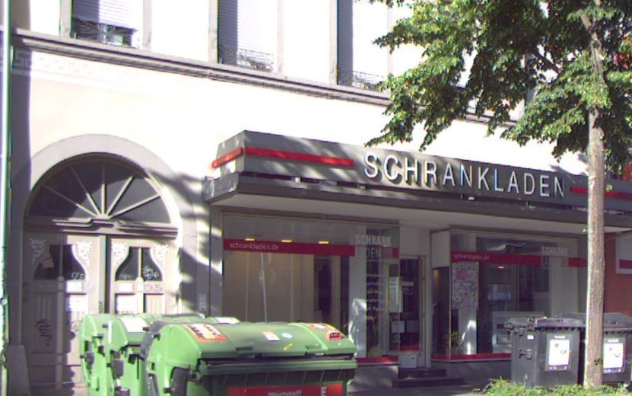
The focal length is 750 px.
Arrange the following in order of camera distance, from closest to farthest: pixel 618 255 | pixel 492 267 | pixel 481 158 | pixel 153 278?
pixel 153 278 → pixel 481 158 → pixel 618 255 → pixel 492 267

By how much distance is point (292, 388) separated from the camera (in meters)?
5.13

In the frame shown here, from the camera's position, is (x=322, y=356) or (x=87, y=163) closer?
(x=322, y=356)

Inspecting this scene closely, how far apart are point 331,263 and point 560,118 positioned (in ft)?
22.5

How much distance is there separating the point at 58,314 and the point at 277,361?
25.1 feet

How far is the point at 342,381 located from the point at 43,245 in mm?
7727

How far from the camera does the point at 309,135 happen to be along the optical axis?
40.1 ft

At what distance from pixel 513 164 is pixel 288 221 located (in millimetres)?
4382

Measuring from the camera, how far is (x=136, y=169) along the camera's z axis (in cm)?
1255

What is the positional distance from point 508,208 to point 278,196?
4436 mm

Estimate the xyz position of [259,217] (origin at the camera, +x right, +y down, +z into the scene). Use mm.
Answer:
(-1012, 348, 13721)

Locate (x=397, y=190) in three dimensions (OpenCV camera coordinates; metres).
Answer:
(1.38, -0.13, 12.70)

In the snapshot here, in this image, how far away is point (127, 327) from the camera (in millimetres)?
6997

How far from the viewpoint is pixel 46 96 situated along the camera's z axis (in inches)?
464

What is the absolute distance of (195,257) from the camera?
12.6m

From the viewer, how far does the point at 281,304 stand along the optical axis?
15.6m

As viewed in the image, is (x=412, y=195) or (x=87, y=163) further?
(x=87, y=163)

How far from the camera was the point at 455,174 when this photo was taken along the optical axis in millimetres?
13523

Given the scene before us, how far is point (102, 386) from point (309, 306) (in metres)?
8.76

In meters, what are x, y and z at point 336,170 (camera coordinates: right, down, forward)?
(0.35, -0.42, 12.37)

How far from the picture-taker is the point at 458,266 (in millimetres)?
15062

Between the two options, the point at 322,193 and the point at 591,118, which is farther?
the point at 322,193

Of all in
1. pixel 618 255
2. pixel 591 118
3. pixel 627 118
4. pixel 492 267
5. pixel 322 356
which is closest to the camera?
pixel 322 356
